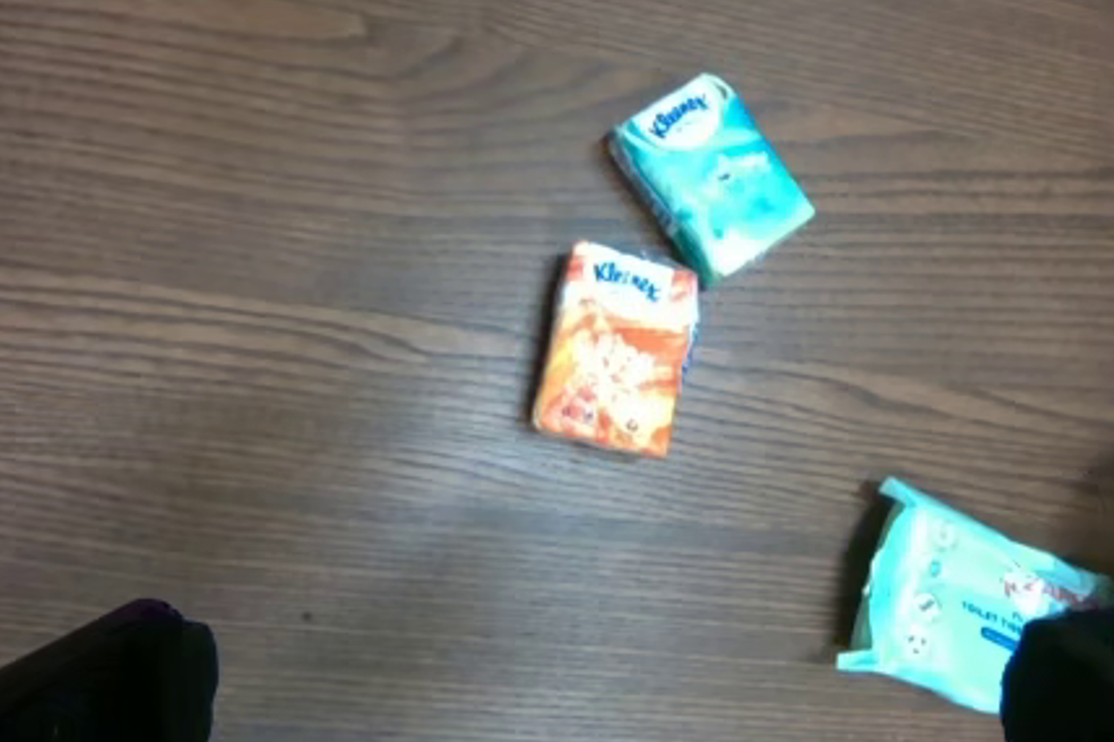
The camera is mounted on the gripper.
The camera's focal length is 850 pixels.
How long is the orange packet at (625, 318), measured along its longest visible side? Use cm. 7.2 cm.
Range to the orange packet at (625, 318)? Use cm. 31.9 cm.
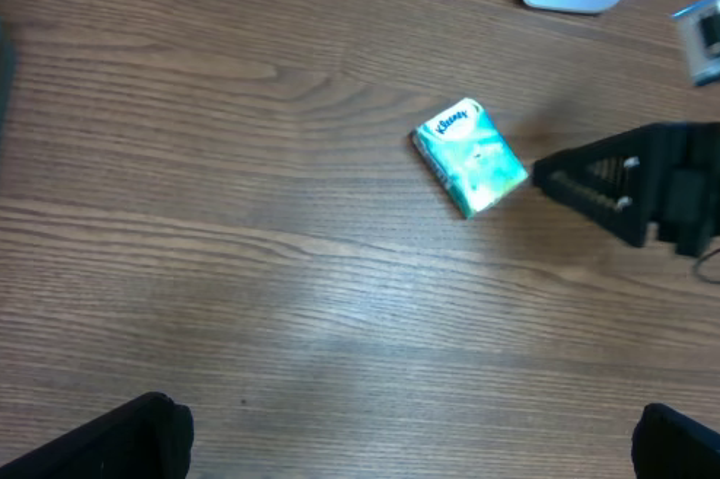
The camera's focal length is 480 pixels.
Range to the teal tissue pack? Use cm. 33.7 cm.
